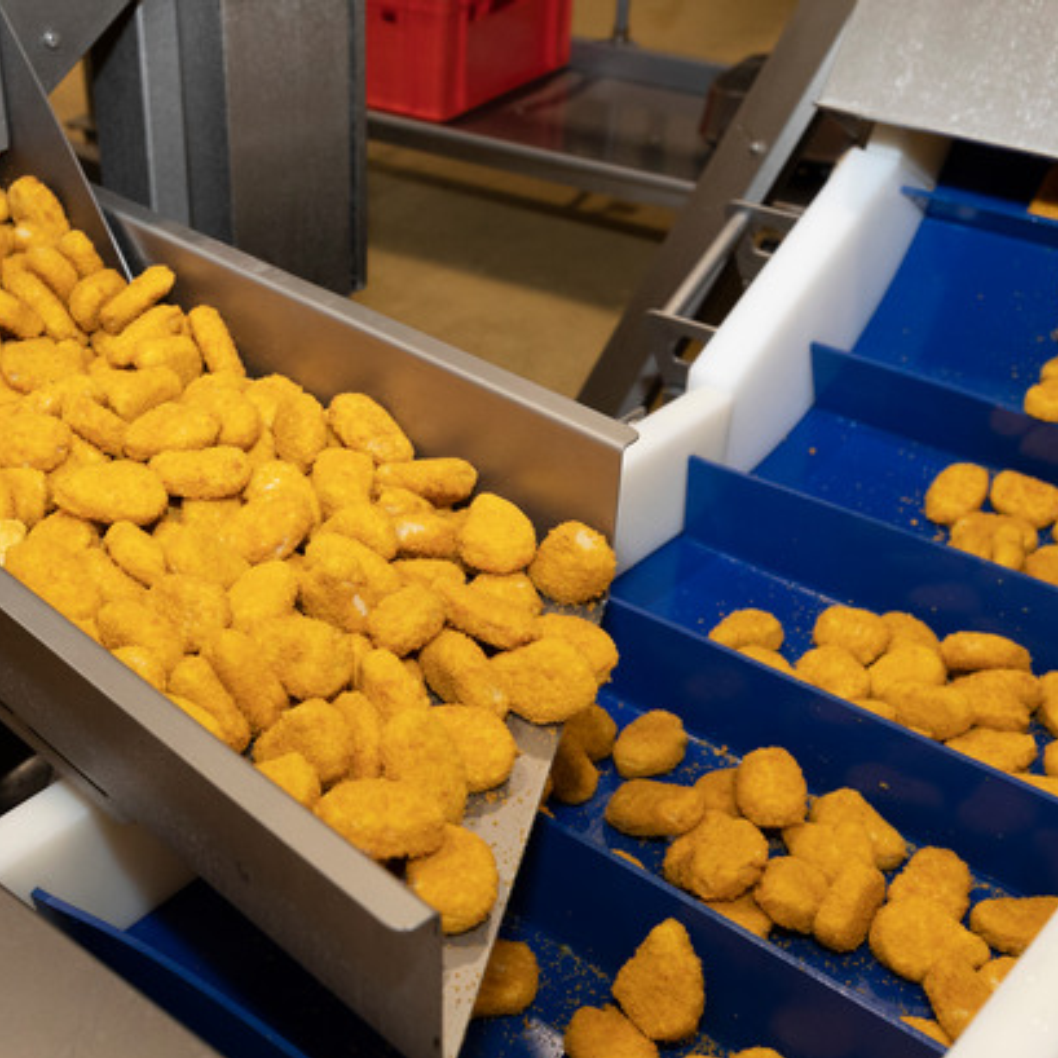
How far back from the lens is the golden brown nugget at column 384, row 818? Tell me briefly.
=> That's 66.3cm.
Measure the pile of chicken nuggets at column 184, row 503 to the golden brown nugget at column 384, row 818, straight line. Tell me briefly.
=> Best guess: 24.7cm.
distance from camera to the pile of chicken nuggets at column 184, row 503? Tell me briefly.
=> That's 85.7cm.
Which object, pixel column 942, row 296 or pixel column 945, row 575, has more distance to the camera? Tell me briefly.
=> Pixel column 942, row 296 sits farther back.
I'd like to know the distance between pixel column 945, row 575 and pixel column 1007, row 860. Tell me briefly.
=> Best guess: 16.0cm.
